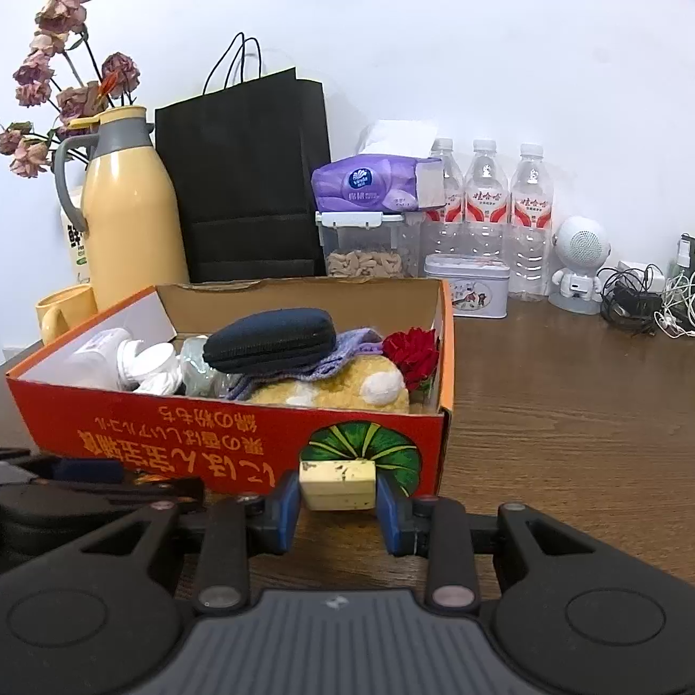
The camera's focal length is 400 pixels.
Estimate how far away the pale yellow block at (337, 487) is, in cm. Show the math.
Physical span ≈ 1.9 cm
Edges: (336, 460), (338, 510)
Span in the image = √((338 - 336)² + (510 - 460)²) = 50 px
Depth = focal length · physical span / span in the image = 400 · 1.9 / 50 = 15.2 cm
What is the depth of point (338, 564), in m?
0.18
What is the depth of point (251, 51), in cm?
46.5
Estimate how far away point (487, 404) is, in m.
0.30
